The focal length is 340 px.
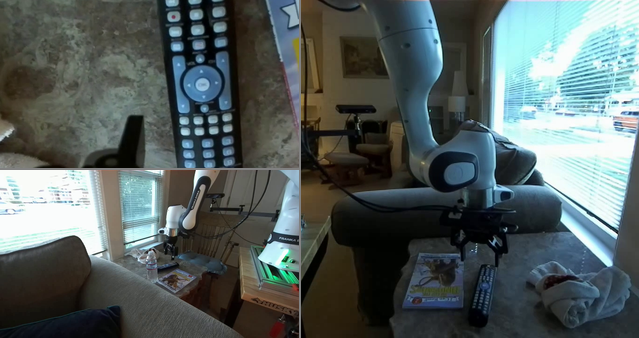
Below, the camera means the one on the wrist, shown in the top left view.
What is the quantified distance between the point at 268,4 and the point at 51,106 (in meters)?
0.174

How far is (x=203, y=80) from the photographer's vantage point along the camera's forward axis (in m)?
0.219

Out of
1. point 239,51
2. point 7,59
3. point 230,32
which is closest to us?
point 230,32

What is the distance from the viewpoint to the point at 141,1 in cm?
23.4

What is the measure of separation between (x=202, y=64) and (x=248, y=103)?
5.9 centimetres

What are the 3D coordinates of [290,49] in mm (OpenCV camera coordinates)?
(97, -24, 230)

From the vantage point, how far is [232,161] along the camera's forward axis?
9.33 inches

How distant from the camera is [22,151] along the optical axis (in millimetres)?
287

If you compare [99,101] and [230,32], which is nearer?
[230,32]

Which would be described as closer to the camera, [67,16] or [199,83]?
[199,83]

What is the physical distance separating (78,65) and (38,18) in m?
0.042

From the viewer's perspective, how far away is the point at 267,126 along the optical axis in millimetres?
255

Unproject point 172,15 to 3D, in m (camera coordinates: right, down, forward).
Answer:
(0.014, -0.042, 0.209)

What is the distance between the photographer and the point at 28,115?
275 mm

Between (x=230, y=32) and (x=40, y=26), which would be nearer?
(x=230, y=32)

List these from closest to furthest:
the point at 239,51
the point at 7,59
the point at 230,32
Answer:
1. the point at 230,32
2. the point at 239,51
3. the point at 7,59

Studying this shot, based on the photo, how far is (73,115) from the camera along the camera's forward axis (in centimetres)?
27.0

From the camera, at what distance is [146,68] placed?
25.0 cm

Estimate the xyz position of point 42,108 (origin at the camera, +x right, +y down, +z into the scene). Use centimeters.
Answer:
(-8.2, 1.9, 27.1)

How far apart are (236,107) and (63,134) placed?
13.8cm

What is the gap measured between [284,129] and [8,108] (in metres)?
0.213

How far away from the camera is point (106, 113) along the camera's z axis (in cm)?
26.6

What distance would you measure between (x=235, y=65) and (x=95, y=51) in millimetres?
100
